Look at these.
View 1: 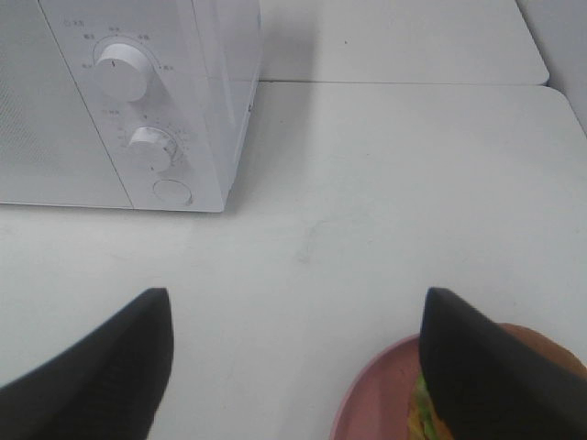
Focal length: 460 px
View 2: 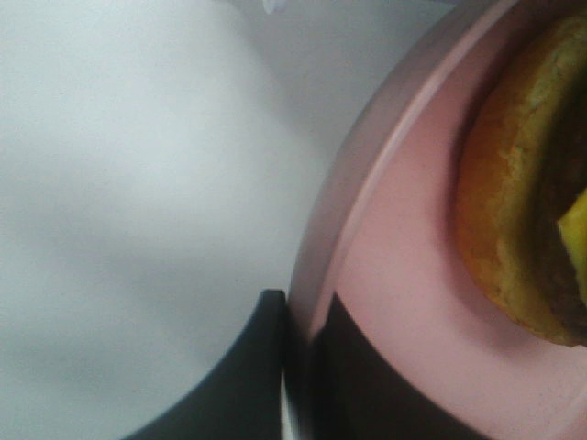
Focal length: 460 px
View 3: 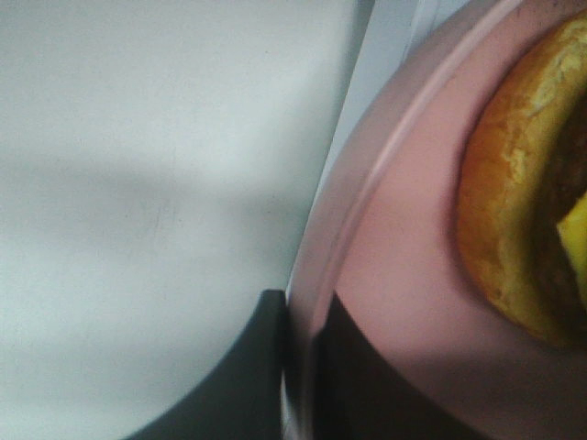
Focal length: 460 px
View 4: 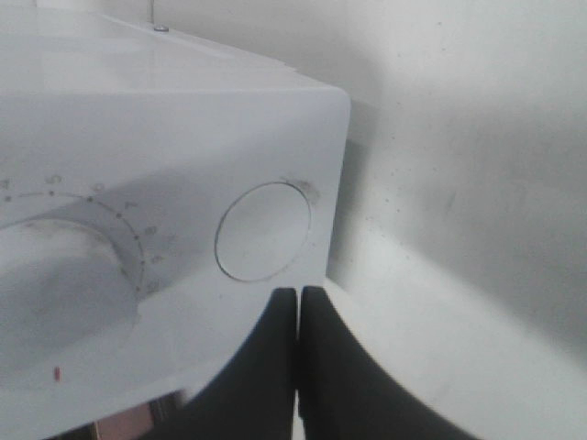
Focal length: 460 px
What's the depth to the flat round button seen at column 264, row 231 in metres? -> 0.145 m
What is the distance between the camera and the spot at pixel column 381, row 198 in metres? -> 0.165 m
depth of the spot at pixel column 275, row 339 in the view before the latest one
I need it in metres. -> 0.091 m
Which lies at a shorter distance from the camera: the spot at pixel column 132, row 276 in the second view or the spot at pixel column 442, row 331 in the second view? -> The spot at pixel column 442, row 331 in the second view
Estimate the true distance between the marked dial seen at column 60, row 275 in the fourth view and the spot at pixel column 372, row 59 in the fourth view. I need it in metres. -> 0.117 m
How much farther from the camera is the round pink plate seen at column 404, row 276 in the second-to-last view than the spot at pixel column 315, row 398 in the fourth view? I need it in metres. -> 0.039 m
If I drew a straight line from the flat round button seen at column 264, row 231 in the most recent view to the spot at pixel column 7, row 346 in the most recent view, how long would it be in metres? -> 0.073 m
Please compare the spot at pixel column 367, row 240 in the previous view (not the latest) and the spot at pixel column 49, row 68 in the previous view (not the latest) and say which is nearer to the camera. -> The spot at pixel column 367, row 240 in the previous view (not the latest)
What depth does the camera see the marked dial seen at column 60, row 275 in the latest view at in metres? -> 0.097 m
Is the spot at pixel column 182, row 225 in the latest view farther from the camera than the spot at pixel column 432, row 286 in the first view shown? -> No
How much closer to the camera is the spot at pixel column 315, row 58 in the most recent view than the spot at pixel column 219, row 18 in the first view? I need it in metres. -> 0.208 m
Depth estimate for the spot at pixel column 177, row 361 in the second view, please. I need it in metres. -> 0.256 m
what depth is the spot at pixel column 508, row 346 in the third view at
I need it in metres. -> 0.138 m
